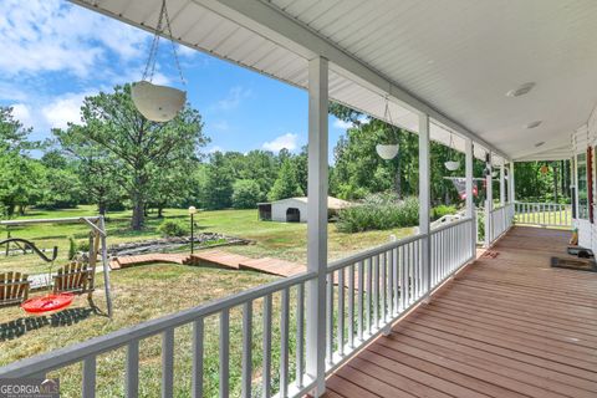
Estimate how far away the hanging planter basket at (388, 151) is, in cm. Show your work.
Edges: (375, 149), (399, 149)
Real span ≈ 27.2 cm
Span in the image = 399 − 375 = 24 px
Focal length ≈ 310 px
Distance = focal length × real span ÷ span in the image = 310 × 27.2 ÷ 24 = 351.3 cm
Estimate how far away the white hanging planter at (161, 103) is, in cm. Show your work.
Edges: (131, 98), (186, 98)
Real span ≈ 25.3 cm
Span in the image = 186 − 131 = 55 px
Distance = focal length × real span ÷ span in the image = 310 × 25.3 ÷ 55 = 142.6 cm
